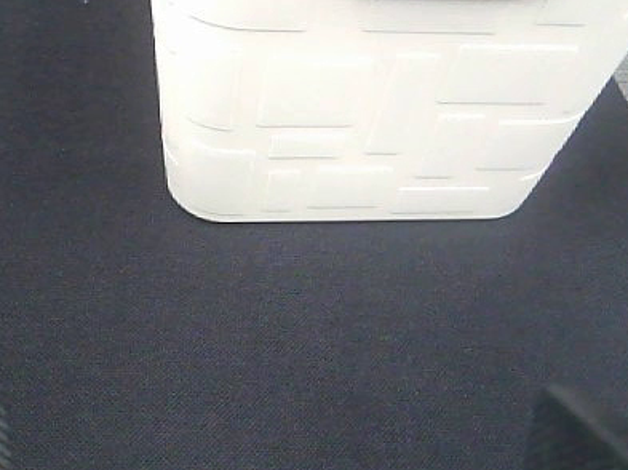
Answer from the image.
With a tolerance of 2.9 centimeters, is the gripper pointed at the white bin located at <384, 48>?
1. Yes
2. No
2

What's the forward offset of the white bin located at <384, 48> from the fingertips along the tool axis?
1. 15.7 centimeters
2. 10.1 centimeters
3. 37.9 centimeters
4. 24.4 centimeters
4

